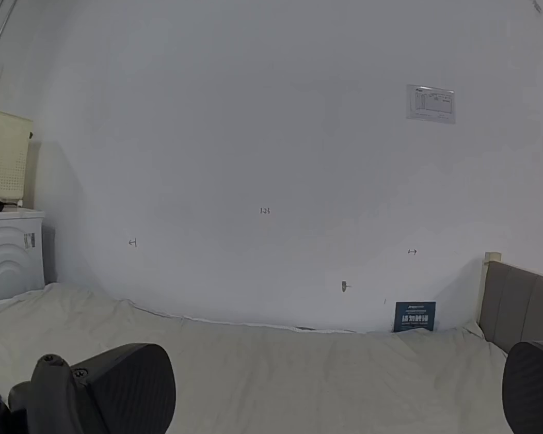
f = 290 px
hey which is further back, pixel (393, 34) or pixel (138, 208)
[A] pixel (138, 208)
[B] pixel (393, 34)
A
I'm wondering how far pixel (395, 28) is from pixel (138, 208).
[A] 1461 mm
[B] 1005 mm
A
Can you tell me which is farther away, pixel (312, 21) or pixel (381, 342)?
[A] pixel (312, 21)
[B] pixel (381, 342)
A
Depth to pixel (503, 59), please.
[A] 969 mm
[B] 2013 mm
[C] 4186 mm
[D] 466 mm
A
